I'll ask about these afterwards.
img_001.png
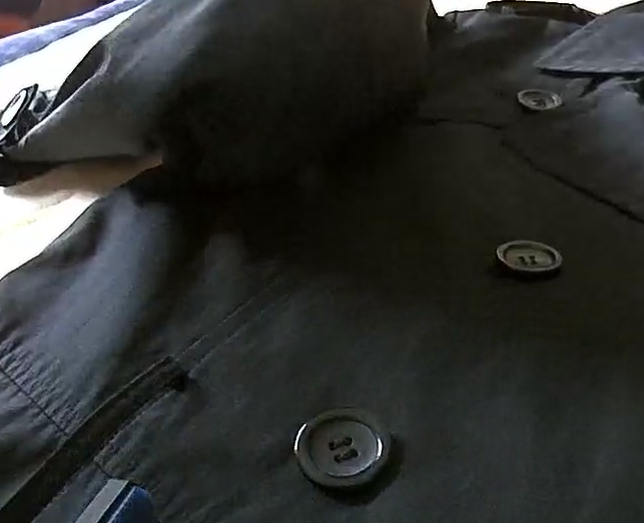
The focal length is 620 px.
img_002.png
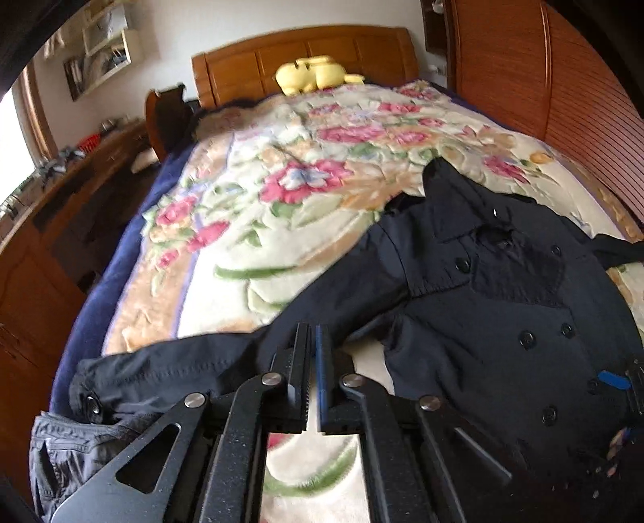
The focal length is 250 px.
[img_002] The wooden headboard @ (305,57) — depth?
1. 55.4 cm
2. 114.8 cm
2
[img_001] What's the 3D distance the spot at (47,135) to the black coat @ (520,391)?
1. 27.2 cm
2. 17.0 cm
1
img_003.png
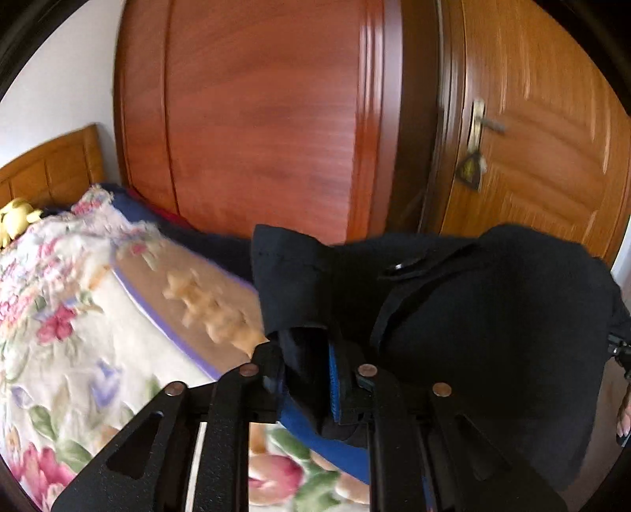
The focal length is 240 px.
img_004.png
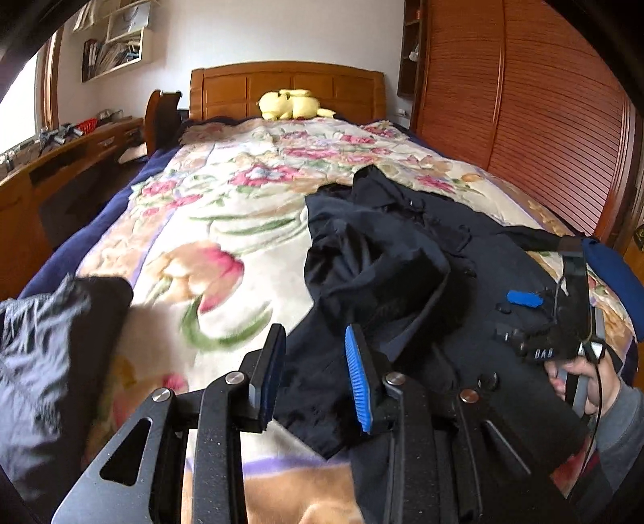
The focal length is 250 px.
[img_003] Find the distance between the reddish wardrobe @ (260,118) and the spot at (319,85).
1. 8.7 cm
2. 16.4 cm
2
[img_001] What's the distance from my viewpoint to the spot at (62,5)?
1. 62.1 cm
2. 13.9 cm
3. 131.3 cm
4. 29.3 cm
3
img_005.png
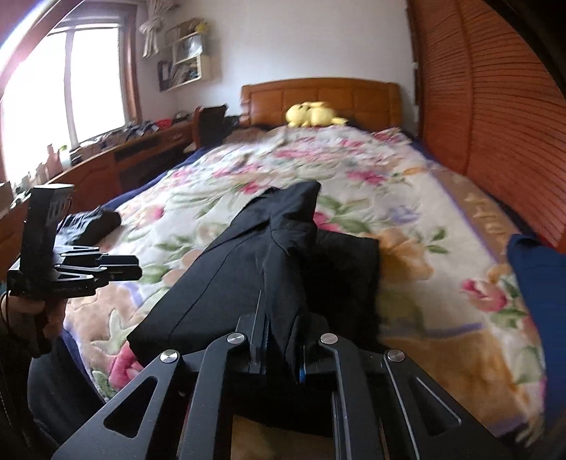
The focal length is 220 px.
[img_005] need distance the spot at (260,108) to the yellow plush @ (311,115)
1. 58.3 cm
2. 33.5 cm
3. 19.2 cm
1
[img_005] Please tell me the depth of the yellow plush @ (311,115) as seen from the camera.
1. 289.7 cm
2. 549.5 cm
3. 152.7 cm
3
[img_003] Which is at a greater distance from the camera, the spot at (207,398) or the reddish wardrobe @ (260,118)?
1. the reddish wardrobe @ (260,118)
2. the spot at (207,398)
1
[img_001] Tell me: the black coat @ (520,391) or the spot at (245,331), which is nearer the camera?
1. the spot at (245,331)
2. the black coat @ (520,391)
2
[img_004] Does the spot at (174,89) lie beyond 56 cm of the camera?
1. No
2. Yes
2
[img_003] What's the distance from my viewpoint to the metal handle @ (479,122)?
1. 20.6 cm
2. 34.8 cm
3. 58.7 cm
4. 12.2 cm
3
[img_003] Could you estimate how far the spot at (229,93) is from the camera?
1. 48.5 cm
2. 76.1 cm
1
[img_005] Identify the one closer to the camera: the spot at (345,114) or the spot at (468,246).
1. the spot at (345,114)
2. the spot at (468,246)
2
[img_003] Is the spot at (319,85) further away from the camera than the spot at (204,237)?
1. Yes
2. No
2
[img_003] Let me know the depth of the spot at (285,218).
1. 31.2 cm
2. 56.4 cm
2
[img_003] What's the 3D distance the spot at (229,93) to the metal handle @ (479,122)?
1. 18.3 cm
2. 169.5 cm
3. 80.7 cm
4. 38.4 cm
3
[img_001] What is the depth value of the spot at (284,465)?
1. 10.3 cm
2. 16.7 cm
2
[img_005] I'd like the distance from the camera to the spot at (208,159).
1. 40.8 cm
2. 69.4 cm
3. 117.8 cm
3
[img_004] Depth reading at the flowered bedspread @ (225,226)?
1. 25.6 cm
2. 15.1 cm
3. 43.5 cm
3
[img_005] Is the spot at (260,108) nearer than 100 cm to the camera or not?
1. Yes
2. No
2
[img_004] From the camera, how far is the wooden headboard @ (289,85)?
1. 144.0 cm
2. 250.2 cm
1
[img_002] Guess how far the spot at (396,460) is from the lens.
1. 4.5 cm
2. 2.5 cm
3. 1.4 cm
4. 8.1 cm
1
